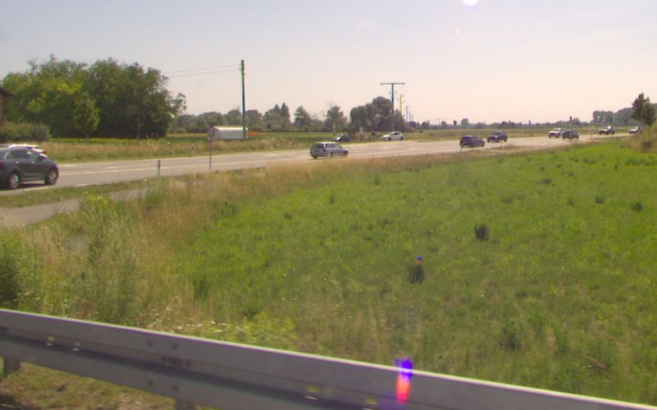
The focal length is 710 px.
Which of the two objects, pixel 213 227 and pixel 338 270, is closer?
pixel 338 270

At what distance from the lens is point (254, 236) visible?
22073 mm

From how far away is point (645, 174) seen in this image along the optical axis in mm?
44485

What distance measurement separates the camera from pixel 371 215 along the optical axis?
87.3ft

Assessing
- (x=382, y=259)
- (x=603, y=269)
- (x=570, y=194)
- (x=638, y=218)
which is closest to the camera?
(x=603, y=269)

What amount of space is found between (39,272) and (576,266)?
12.0 metres

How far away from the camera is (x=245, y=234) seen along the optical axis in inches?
886

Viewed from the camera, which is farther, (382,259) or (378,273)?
(382,259)

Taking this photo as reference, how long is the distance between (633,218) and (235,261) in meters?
14.5

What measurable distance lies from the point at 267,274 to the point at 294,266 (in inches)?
40.3

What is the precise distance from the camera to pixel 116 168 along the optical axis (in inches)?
1810

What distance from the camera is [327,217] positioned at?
26.0 meters

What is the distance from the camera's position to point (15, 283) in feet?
30.1

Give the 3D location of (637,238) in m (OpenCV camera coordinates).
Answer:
(9.11, 0.99, 19.96)

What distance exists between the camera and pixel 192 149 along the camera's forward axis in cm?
6956

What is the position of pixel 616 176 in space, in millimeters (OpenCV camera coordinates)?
(18672, -1685, 43723)

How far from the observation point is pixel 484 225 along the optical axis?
21116mm

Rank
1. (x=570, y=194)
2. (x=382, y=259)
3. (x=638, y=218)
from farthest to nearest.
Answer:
1. (x=570, y=194)
2. (x=638, y=218)
3. (x=382, y=259)

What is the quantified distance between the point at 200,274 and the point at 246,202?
48.3ft

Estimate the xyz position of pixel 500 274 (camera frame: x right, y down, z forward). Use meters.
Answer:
(3.94, 1.54, 15.94)

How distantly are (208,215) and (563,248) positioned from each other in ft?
38.8

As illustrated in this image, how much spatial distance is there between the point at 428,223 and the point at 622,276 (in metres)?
9.23

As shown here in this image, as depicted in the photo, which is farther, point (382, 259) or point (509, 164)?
point (509, 164)
